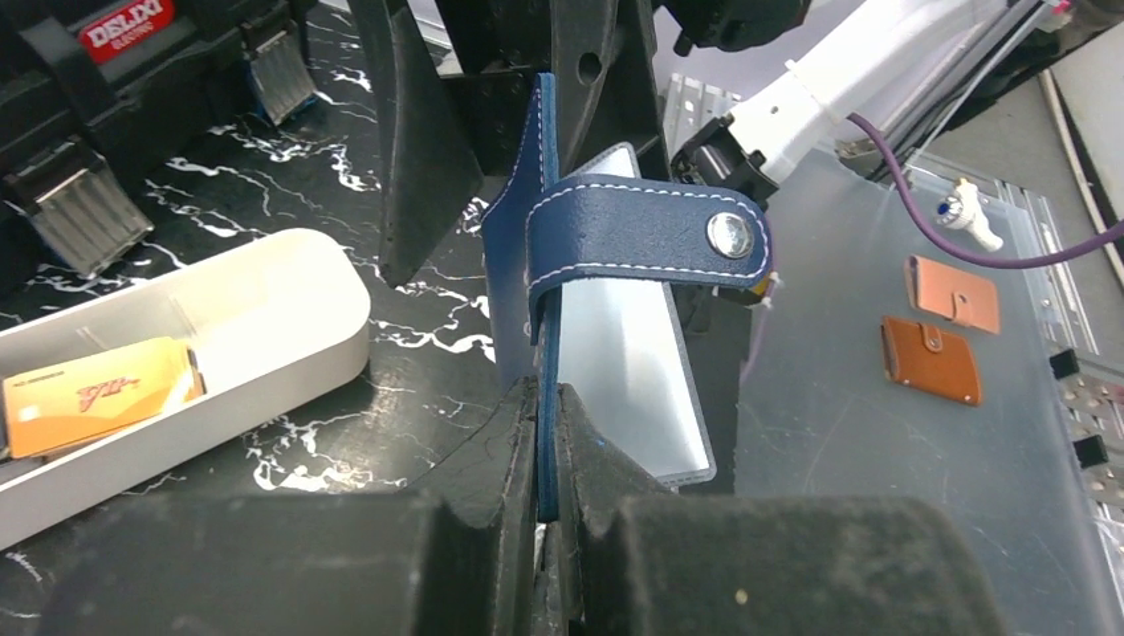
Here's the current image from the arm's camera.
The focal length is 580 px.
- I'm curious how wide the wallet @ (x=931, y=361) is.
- ~10.9 cm
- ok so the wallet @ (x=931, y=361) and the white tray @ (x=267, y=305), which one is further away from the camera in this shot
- the wallet
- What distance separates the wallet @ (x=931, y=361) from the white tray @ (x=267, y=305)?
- ~64.9 cm
